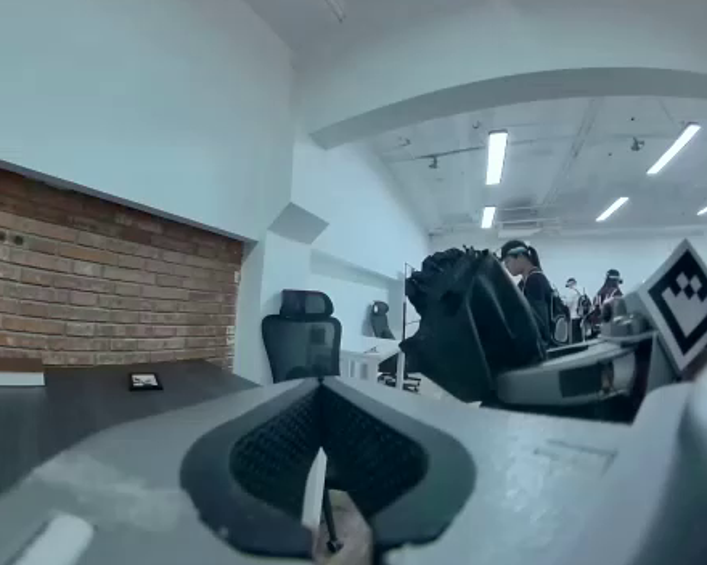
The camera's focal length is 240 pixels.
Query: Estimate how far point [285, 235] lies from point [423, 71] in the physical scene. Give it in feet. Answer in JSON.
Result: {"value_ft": 3.9}
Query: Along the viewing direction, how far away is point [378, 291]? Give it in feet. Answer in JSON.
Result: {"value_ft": 10.4}
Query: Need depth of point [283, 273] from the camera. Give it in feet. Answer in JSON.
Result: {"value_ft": 4.4}
